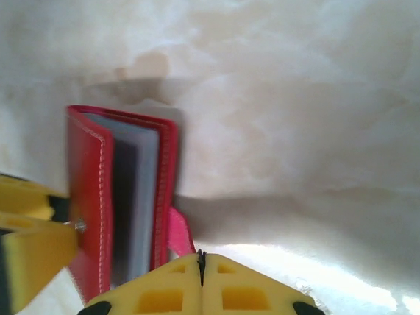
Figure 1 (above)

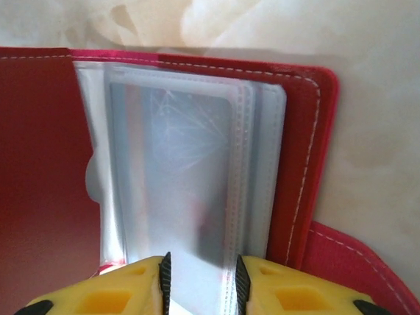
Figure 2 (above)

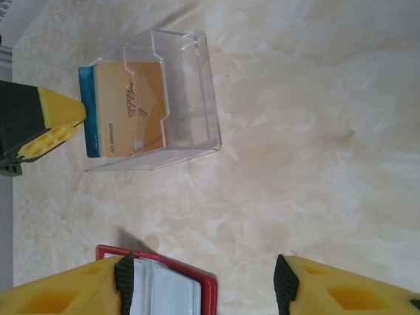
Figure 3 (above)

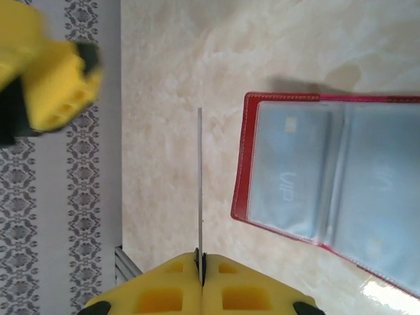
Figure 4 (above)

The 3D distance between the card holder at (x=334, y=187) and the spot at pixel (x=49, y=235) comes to 627 millimetres.
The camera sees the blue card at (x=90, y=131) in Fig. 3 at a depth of 250 millimetres.
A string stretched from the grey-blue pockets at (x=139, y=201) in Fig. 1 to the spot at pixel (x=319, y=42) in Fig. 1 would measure 96 millimetres.
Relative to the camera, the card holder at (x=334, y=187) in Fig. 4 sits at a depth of 186 millimetres.
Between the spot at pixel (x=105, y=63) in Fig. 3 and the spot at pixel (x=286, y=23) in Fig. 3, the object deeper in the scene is the spot at pixel (x=105, y=63) in Fig. 3.
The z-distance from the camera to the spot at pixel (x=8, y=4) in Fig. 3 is 565 millimetres.
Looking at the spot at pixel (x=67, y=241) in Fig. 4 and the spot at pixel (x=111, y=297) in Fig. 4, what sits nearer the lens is the spot at pixel (x=111, y=297) in Fig. 4.
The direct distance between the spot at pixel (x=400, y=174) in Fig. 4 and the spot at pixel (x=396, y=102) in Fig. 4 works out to 39 millimetres.
